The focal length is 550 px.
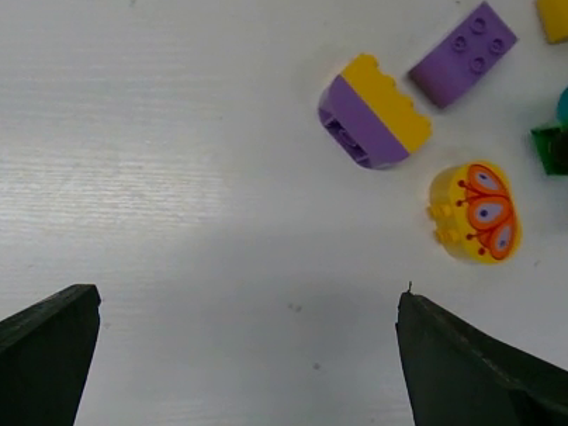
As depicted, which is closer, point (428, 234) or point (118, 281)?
point (118, 281)

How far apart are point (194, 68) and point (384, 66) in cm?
12.0

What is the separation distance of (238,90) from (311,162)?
6.3 cm

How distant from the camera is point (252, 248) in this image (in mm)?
343

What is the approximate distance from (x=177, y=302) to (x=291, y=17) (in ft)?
0.626

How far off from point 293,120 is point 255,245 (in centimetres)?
8.1

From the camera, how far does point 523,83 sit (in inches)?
14.56

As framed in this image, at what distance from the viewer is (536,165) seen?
0.370 meters

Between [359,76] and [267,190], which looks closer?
[359,76]

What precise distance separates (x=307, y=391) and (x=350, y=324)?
2.01 inches

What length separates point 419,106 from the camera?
14.16 inches

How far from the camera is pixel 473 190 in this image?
0.331m

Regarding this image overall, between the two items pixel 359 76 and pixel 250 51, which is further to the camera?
pixel 250 51

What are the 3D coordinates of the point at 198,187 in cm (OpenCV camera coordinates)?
(-5.2, -1.5, 33.9)

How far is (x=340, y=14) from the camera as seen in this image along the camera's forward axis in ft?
1.162

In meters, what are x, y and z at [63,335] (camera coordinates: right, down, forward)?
(-0.051, 0.028, 0.124)

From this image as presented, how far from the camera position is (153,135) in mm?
336

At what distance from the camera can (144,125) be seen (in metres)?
0.336

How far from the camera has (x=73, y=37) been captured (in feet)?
1.087

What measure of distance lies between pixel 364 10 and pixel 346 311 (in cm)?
19.1

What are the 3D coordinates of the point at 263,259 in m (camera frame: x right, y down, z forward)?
(-0.013, 0.029, 0.344)
